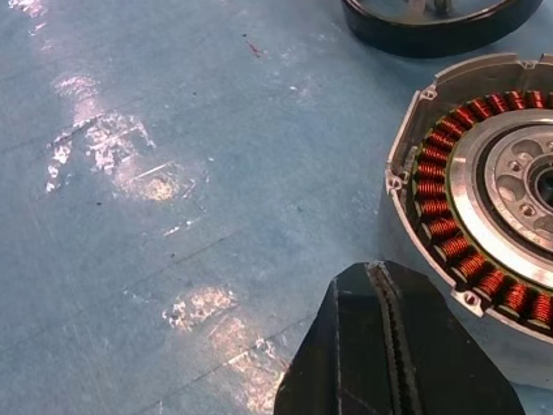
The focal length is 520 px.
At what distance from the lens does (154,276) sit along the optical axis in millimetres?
156

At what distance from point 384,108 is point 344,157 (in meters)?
0.03

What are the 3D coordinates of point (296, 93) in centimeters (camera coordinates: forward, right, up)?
(19.7, 0.8, 4.3)

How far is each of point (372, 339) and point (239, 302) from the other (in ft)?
0.27

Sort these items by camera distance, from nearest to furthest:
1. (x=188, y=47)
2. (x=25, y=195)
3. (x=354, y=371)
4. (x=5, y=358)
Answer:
(x=354, y=371)
(x=5, y=358)
(x=25, y=195)
(x=188, y=47)

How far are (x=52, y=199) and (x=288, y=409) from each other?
13.7 cm

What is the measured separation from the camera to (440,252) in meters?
0.12

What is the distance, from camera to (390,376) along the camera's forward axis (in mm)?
65

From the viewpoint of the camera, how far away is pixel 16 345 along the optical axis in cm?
14.7

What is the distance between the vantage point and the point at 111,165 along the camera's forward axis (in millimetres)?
183

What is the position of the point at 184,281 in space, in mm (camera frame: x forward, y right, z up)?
(155, -27, -22)

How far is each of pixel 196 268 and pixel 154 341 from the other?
25mm

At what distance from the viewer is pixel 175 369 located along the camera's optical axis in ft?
0.46

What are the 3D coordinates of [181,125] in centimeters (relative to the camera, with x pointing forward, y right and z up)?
(19.1, -3.4, 2.9)

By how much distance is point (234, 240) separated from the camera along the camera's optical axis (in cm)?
16.2

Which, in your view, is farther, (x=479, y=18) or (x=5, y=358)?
(x=479, y=18)

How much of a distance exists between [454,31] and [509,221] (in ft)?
0.32

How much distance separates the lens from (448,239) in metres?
0.12

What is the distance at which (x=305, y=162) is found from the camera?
17.7 cm

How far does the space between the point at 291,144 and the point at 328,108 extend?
0.85 inches

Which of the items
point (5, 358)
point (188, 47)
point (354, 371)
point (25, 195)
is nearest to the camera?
point (354, 371)

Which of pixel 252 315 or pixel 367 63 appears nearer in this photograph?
pixel 252 315

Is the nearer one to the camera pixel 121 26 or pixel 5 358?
pixel 5 358
